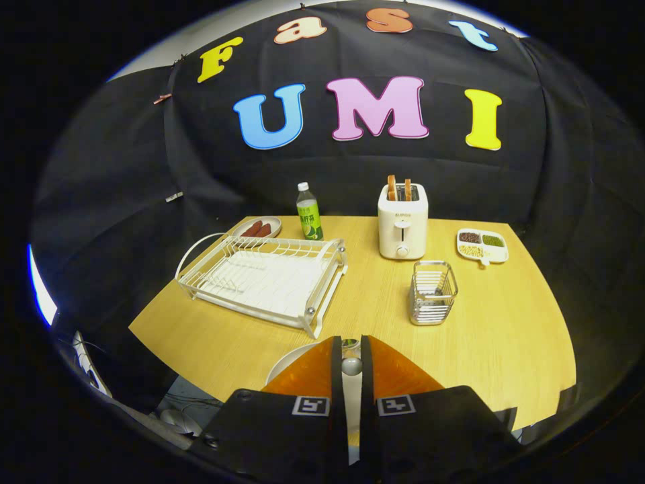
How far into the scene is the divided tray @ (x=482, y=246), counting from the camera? Approximately 494 mm.
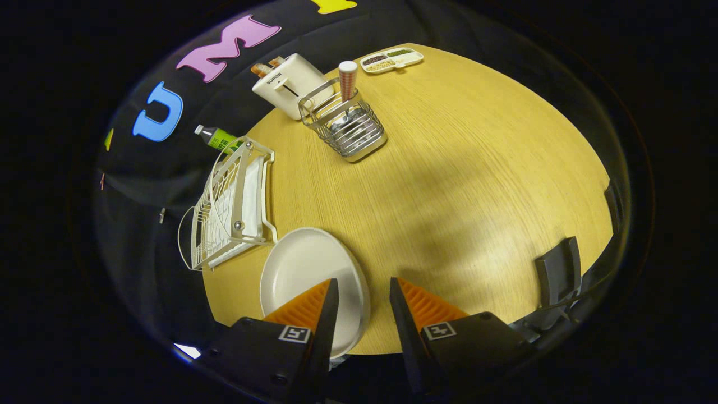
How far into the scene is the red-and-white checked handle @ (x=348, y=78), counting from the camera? Approximately 108 mm.
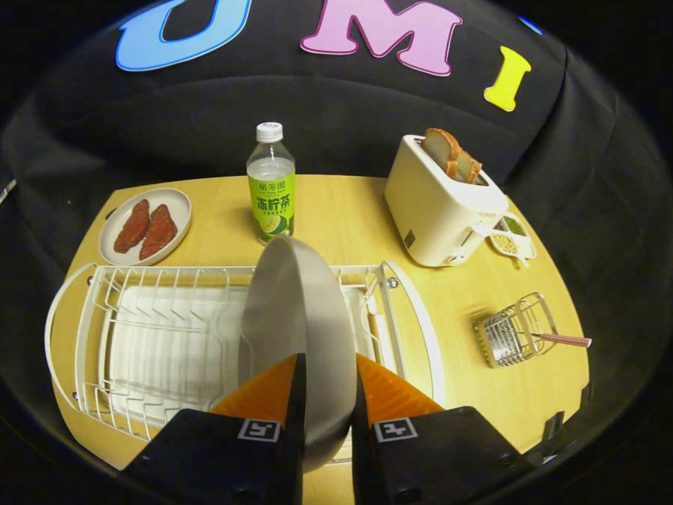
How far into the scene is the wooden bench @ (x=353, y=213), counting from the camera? Approximately 461 mm.
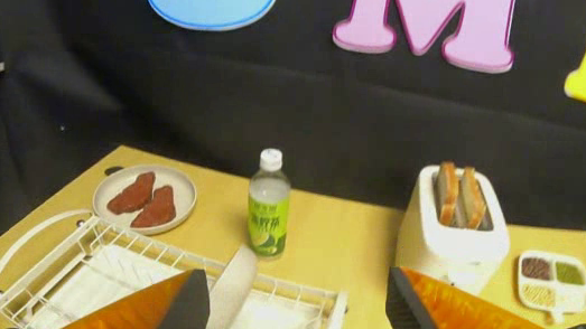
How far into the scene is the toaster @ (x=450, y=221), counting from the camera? Approximately 456 mm.
